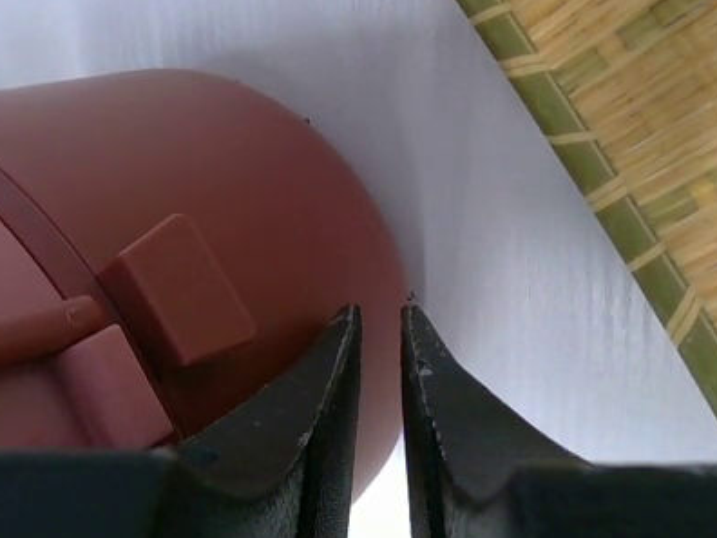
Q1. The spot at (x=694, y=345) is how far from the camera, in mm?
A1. 147 mm

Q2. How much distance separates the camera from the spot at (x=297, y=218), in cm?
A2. 15.5 cm

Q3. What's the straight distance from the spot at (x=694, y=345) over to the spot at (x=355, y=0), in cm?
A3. 11.4 cm

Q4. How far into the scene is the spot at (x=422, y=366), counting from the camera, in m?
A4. 0.112 m

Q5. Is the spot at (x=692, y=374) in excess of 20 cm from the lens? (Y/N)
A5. N

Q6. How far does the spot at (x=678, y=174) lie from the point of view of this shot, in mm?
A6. 142 mm

